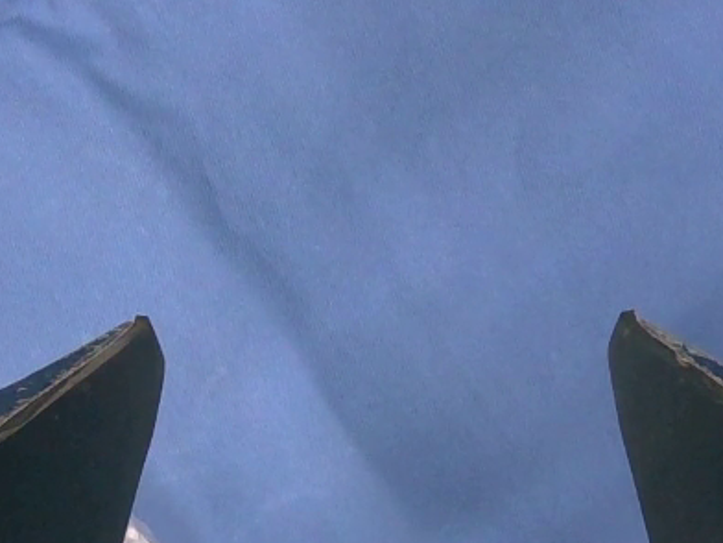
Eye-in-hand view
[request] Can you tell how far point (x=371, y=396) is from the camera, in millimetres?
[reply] 229 mm
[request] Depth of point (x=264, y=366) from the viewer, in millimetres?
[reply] 230 mm
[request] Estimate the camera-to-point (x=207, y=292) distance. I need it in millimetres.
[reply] 229 mm
